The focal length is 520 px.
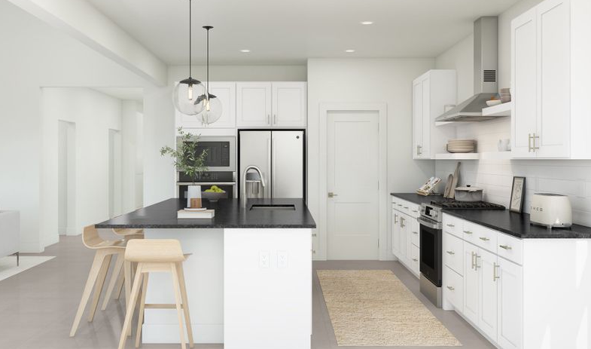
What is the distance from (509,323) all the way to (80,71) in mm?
6701

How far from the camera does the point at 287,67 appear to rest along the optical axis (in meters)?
7.66

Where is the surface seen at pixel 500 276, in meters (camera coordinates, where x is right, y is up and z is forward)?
(1.38, -0.69, 3.53)

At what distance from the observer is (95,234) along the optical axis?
4.26 meters

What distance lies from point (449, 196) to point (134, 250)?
149 inches

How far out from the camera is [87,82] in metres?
7.59

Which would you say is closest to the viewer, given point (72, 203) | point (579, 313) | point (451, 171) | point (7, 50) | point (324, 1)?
point (579, 313)

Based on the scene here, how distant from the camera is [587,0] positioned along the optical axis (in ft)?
10.6

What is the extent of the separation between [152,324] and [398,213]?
368cm

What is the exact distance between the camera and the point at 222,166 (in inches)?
277

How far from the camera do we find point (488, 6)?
4755 mm

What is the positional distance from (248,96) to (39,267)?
137 inches

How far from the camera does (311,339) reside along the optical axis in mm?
3954

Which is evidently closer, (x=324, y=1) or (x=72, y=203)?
(x=324, y=1)

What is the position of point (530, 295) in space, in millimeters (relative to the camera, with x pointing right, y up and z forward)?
(1436, -741, 3203)

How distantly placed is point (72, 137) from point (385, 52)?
5810 mm

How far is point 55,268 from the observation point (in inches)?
252

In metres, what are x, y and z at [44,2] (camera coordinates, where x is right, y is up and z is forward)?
(-1.84, 1.26, 3.72)

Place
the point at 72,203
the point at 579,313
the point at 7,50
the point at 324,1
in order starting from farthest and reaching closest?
the point at 72,203 > the point at 7,50 > the point at 324,1 > the point at 579,313

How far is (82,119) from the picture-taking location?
948 centimetres

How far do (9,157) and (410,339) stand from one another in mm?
6408

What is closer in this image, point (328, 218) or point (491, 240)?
point (491, 240)
